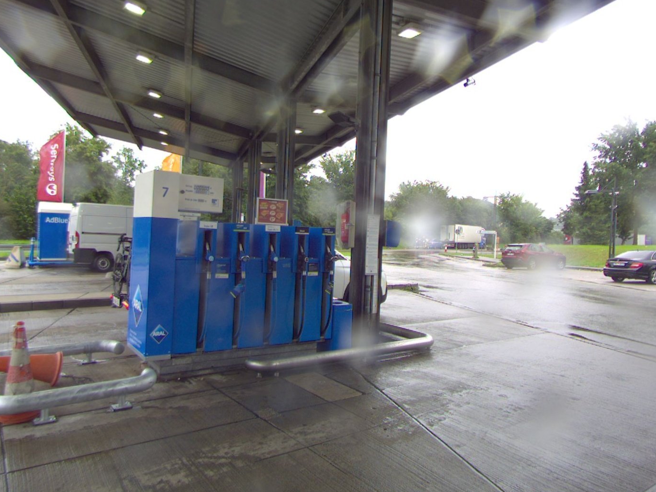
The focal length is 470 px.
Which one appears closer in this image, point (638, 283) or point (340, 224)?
point (340, 224)

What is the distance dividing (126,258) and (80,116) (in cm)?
1741

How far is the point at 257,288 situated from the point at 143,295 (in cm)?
127

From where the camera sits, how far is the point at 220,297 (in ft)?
16.2

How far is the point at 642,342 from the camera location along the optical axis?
7.38m

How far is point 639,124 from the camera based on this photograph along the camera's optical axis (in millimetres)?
51616

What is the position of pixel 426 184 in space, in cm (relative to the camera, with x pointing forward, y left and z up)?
(8007, -1634, 1001)

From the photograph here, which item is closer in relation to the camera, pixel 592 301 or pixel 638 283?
pixel 592 301

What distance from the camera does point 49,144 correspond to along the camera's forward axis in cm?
2478

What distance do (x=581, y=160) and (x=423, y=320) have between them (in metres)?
47.6

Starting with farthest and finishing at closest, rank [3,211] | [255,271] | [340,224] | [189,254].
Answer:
[3,211]
[340,224]
[255,271]
[189,254]

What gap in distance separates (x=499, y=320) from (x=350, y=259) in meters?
3.60

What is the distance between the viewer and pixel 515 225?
265 ft

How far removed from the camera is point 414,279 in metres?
14.6

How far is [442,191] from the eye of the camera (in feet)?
268

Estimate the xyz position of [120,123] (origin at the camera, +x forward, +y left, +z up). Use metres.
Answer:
(19.68, 9.05, 5.17)

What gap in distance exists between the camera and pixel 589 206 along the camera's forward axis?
48273 millimetres

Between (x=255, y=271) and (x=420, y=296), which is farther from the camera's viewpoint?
(x=420, y=296)

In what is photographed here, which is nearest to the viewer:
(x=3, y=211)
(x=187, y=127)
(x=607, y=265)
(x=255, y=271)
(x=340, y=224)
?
(x=255, y=271)

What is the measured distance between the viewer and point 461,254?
47869mm

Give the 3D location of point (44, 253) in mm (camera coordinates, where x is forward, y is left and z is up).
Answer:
(17744, 11261, -292)

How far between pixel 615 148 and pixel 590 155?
2.42 meters

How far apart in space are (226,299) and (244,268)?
375 mm
